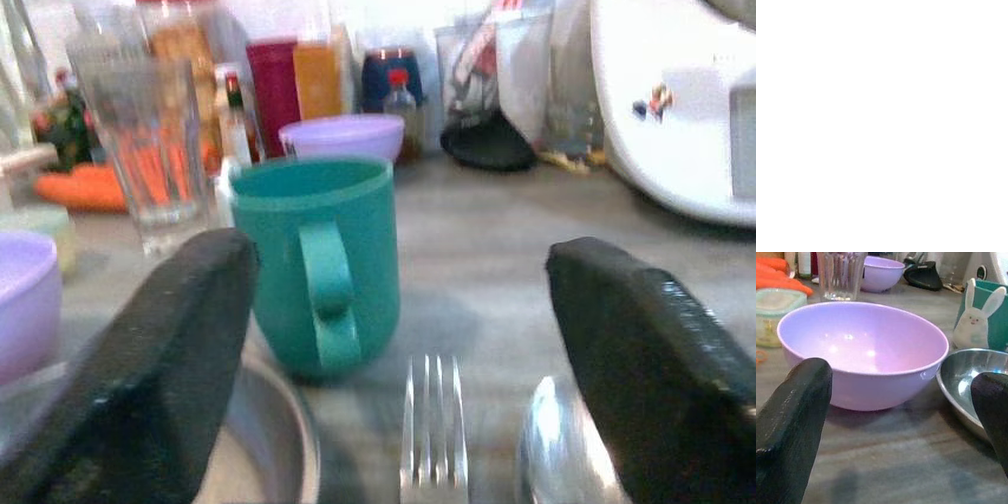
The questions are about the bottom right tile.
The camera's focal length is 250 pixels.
Find the true width of the large lilac plastic bowl @ 865,352. -> 0.120 m.
Compute the norm of the vector from the round steel dish @ 960,376 to the large lilac plastic bowl @ 865,352. -> 0.101 m.
Report the depth value at the round steel dish @ 960,376. -> 0.254 m.
